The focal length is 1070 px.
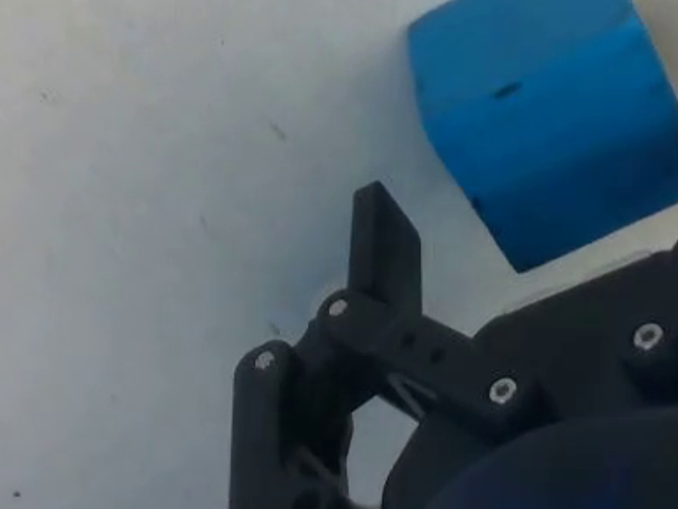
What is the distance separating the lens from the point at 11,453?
1.180ft

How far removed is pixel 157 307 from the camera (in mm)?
321

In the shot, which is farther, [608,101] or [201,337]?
[201,337]

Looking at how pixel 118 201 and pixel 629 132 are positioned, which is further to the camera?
pixel 118 201

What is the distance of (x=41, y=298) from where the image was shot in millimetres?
319

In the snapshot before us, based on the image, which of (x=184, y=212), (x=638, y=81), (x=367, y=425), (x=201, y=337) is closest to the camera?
(x=638, y=81)

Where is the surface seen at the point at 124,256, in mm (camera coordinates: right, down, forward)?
(-61, 1, 309)

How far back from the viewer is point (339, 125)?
0.927 ft

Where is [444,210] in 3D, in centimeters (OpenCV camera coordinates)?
(3.0, -1.2, 30.0)

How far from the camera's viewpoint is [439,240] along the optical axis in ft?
1.008

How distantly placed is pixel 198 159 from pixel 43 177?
0.041 metres

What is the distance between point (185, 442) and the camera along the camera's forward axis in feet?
1.178

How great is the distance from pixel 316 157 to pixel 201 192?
0.033m

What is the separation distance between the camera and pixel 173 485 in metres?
0.372

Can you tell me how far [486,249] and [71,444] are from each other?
0.153 metres

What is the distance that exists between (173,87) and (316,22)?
0.133 feet

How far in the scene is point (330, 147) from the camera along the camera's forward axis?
287mm

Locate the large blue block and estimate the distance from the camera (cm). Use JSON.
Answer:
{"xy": [555, 103], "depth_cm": 21.9}
